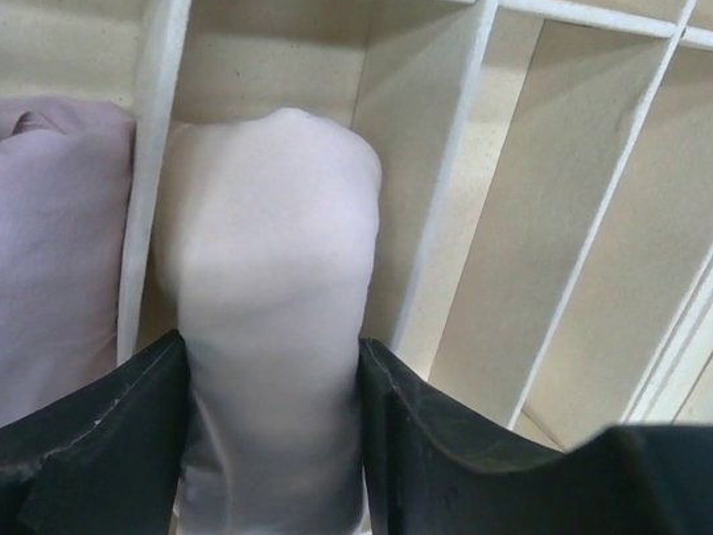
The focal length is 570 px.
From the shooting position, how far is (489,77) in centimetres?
18.4

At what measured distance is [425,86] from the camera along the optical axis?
0.447ft

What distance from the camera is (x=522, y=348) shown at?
7.57 inches

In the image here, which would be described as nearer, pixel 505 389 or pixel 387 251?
pixel 387 251

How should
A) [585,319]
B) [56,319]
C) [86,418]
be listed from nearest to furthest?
[86,418]
[56,319]
[585,319]

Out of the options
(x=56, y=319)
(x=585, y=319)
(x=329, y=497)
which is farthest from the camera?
(x=585, y=319)

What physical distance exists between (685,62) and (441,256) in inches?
4.04

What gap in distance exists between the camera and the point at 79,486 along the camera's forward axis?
0.225ft

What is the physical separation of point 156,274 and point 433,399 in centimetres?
6.9

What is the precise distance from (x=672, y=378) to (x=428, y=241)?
0.460 ft

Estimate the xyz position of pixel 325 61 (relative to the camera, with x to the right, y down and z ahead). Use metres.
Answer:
(-0.009, -0.057, 0.157)

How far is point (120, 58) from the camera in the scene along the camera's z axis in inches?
5.17

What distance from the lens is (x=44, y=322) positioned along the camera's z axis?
0.369 ft

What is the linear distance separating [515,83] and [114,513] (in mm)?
169

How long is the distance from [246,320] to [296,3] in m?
0.08

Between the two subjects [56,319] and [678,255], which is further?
[678,255]

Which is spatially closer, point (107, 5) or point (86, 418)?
point (86, 418)

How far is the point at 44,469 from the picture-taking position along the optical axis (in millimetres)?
61

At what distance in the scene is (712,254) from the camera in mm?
199

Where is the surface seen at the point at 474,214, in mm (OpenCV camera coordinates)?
(41, -19, 208)

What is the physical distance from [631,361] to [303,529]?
5.85 inches

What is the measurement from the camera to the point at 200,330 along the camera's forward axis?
0.12 metres

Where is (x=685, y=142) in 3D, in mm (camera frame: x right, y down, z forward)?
(111, -42, 205)
